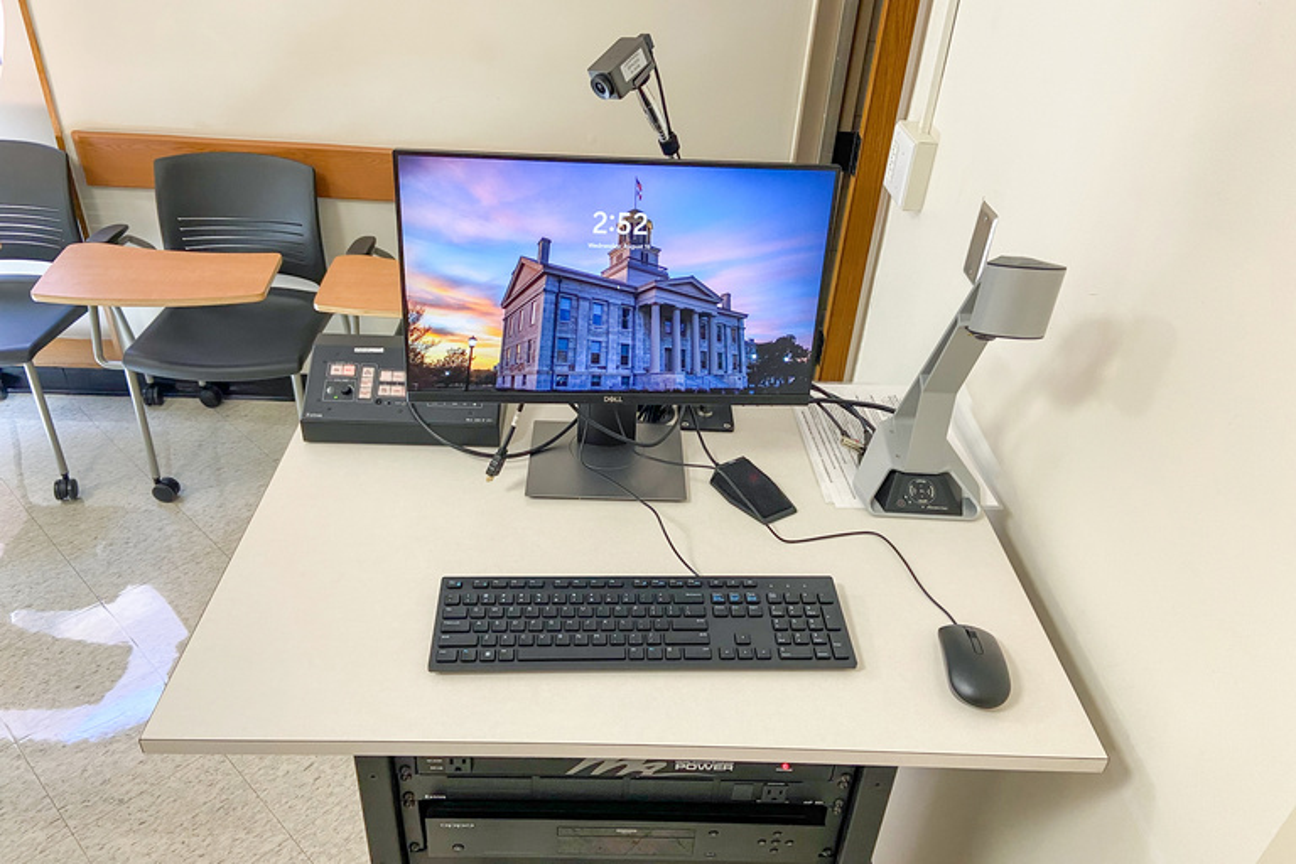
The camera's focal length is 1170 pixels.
(1) What's the camera depth reading for the computer keyboard? Tell me briefly.
Solution: About 1.23 m.
(2) i need the depth for the computer monitor
Tell me briefly.
Solution: Estimated at 1.34 m.
(3) Please compute the straight-line distance between the computer monitor at (611, 289) and the monitor stand at (606, 459). Tell me briefly.
Solution: Just about 0.24 m.
(4) Given the monitor stand and the spot at pixel (556, 709), return the one farther from the camera. Tell me briefly.
Solution: Farther: the monitor stand
(5) The black touchpad device is how far from the camera? Tell me briefly.
Solution: 1.43 m, roughly.
(6) What depth does the camera see the spot at pixel (1195, 154) at? Tell me briefly.
Solution: Somewhere near 1.12 m.
(7) Quick sanity check: the spot at pixel (556, 284) more than 2 m out from the camera? (Y/N)
Solution: N
